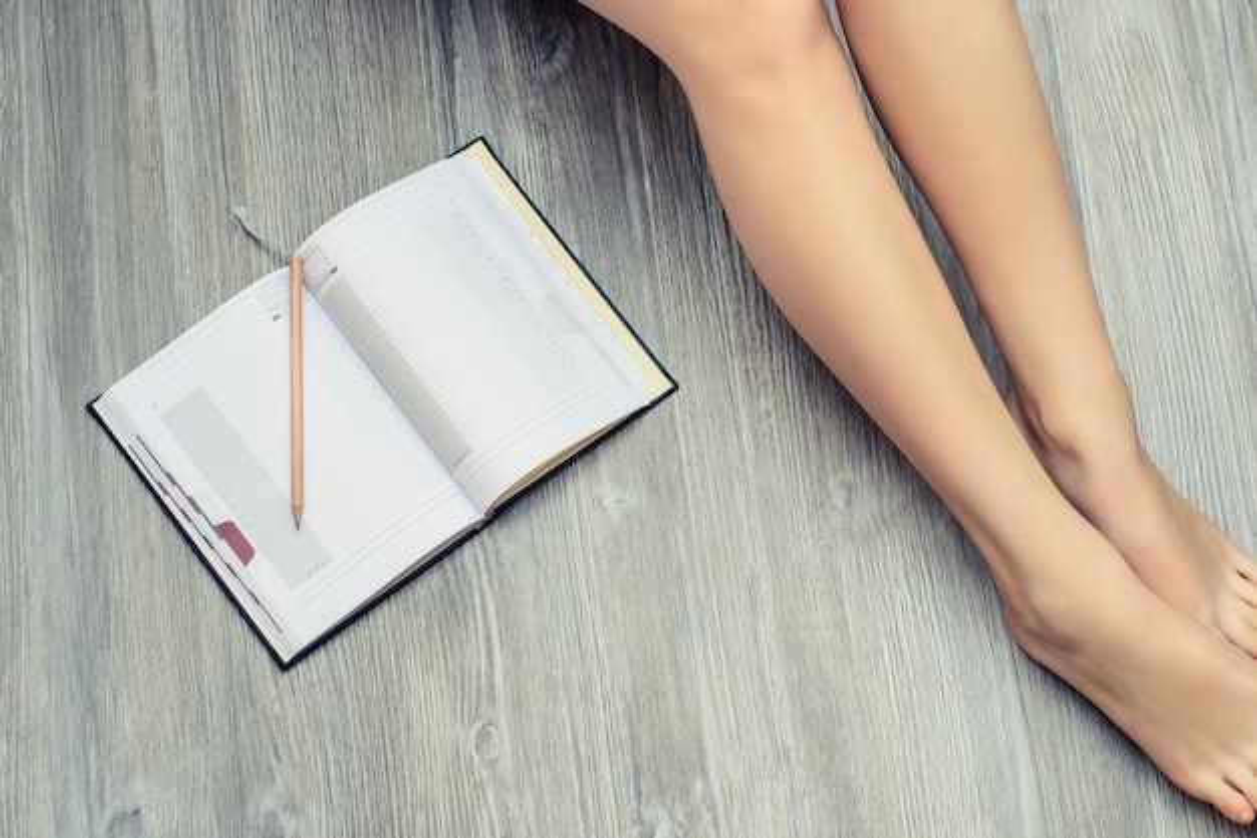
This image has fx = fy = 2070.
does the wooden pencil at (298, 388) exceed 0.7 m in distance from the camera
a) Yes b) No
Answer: a
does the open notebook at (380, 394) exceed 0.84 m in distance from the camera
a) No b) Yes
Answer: b
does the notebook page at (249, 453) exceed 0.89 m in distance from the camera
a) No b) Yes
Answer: b
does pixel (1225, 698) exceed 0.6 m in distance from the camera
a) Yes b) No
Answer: a
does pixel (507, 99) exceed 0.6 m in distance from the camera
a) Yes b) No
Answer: a
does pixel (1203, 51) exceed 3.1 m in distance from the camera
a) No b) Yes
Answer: a
